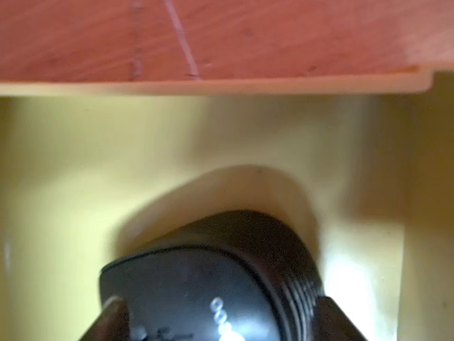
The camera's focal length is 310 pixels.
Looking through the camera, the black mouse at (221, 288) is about eleven centimetres away.
